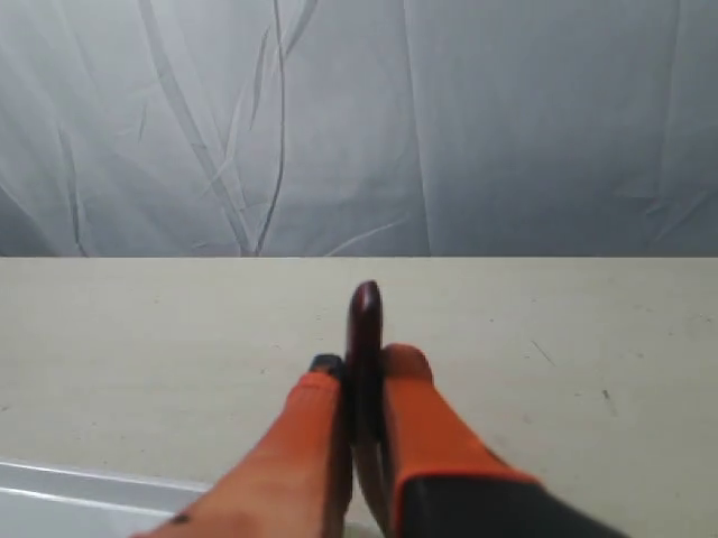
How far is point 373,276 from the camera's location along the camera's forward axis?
21.27 inches

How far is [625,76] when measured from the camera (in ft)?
1.731

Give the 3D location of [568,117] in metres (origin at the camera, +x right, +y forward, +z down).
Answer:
(0.212, 0.560, -0.130)

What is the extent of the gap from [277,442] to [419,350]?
1.139ft

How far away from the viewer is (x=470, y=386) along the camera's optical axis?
397mm

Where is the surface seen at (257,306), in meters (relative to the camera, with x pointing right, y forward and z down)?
(-0.094, 0.521, 0.057)

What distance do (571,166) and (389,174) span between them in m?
0.197

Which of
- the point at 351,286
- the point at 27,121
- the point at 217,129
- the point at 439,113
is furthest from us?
the point at 27,121

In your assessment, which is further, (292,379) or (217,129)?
(217,129)

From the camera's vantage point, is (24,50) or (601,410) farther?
(24,50)

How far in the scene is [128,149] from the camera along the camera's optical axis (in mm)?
717

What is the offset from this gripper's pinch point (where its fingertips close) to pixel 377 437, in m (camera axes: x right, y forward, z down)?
(0.002, -0.008, 0.005)

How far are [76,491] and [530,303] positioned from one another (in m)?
0.362

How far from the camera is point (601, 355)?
0.406m

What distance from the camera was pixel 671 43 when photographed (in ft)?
1.652

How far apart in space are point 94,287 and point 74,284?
0.031 meters

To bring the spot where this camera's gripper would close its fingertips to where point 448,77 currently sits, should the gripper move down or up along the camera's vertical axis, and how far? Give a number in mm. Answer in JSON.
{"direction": "up", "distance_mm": 207}

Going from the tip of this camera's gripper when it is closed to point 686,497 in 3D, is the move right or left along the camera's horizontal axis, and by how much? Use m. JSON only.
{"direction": "right", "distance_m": 0.178}

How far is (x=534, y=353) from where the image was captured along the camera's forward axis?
41.7 centimetres

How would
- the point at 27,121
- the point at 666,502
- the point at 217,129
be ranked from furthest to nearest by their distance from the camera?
the point at 27,121, the point at 217,129, the point at 666,502

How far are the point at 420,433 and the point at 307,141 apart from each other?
1.932 ft

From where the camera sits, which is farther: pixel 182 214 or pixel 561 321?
pixel 182 214

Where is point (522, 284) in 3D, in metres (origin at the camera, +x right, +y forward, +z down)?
(0.147, 0.496, 0.034)

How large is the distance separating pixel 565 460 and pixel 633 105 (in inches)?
14.29

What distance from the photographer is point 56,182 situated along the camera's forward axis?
2.524ft

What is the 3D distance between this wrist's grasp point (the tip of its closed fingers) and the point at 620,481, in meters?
0.266

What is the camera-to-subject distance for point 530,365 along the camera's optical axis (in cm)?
40.6
